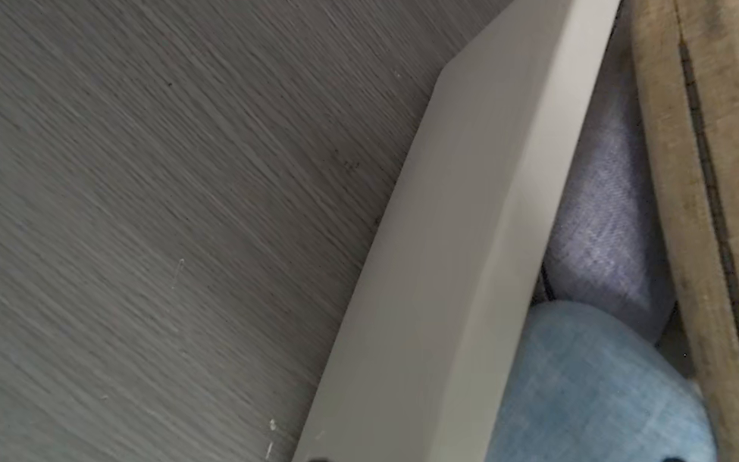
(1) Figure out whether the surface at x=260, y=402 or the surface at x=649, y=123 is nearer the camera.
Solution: surface at x=649, y=123
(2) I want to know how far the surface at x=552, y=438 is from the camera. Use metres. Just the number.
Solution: 0.111
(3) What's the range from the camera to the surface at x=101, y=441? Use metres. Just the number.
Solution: 0.243
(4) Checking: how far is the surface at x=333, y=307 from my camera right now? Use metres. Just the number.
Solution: 0.275
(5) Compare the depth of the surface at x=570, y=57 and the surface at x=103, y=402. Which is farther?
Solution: surface at x=103, y=402
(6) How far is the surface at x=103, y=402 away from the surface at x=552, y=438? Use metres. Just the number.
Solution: 0.199
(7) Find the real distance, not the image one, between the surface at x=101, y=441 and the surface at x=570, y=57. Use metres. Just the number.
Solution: 0.232
